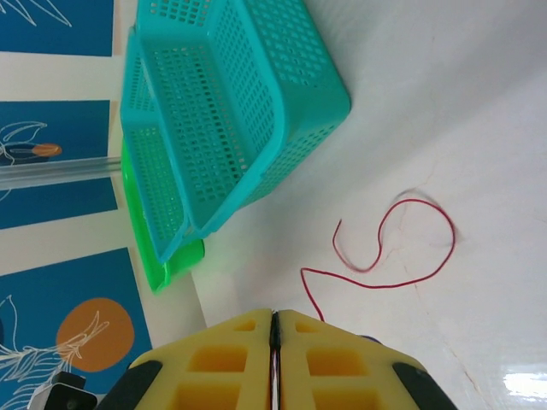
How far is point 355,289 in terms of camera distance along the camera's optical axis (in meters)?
0.34

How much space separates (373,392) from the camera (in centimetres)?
5.7

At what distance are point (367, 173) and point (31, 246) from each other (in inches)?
32.37

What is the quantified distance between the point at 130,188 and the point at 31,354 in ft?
1.44

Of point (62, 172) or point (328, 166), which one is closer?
point (328, 166)

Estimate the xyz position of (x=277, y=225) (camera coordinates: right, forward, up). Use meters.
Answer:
(0.007, 0.455, -0.027)

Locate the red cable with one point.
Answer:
[377, 287]

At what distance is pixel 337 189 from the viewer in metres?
0.34

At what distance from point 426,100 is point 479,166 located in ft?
0.20

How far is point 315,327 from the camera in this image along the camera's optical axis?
0.08 metres

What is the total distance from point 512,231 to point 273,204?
28.7cm

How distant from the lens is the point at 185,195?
43.3 centimetres

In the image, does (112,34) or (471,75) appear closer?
(471,75)

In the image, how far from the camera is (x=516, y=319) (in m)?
0.22

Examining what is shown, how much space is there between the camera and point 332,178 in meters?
0.34

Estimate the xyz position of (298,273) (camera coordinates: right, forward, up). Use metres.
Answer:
(0.034, 0.430, -0.088)

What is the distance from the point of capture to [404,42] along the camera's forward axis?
249mm

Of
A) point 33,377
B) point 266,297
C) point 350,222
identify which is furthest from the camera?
point 33,377
